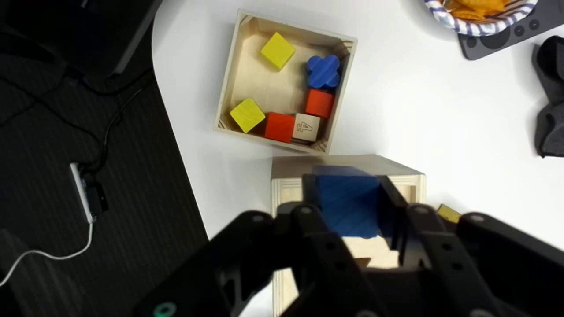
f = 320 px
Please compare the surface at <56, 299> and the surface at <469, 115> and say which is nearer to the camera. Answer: surface at <469, 115>
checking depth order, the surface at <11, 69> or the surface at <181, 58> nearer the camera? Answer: surface at <181, 58>
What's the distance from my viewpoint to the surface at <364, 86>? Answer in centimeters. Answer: 41.5
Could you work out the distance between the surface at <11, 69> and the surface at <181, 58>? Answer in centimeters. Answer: 108.3
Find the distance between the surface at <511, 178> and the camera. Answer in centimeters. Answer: 43.8
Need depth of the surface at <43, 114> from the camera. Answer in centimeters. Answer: 113.3
